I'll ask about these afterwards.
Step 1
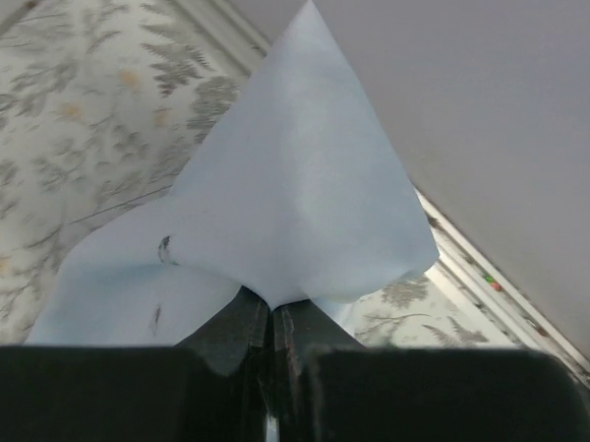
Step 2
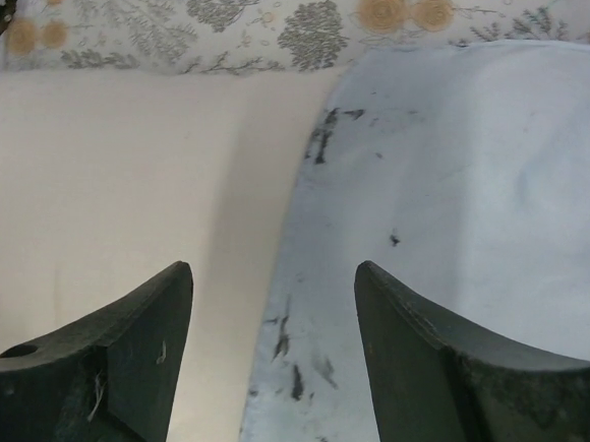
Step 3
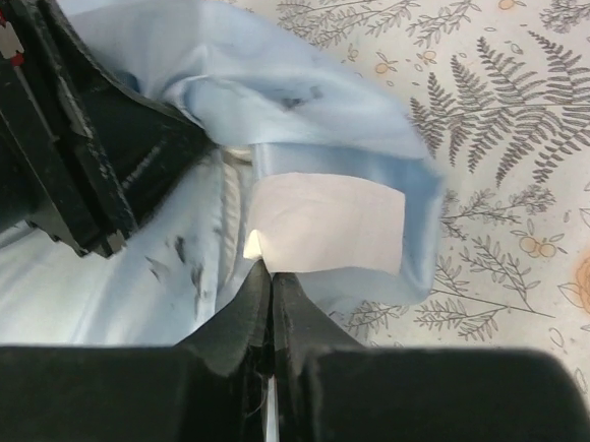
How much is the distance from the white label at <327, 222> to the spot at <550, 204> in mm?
188
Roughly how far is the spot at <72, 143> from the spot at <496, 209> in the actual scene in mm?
241
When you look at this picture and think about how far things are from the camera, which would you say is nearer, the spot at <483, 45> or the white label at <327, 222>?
white label at <327, 222>
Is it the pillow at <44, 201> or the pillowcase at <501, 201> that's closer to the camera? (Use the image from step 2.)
pillowcase
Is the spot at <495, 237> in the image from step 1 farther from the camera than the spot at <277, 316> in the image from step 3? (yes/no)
Yes
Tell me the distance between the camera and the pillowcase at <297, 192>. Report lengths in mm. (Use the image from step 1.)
116
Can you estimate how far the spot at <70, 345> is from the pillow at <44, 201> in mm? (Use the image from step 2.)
189
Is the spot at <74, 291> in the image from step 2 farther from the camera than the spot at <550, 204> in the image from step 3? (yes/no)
No
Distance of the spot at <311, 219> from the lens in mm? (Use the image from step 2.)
212
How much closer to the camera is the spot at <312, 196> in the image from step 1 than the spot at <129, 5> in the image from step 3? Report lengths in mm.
94
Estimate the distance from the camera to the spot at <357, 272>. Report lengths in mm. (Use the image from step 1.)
116
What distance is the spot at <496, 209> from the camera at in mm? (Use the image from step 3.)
278
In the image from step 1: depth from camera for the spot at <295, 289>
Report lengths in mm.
111
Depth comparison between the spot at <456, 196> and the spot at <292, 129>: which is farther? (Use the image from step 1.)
spot at <456, 196>
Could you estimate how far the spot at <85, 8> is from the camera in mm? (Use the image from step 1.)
385
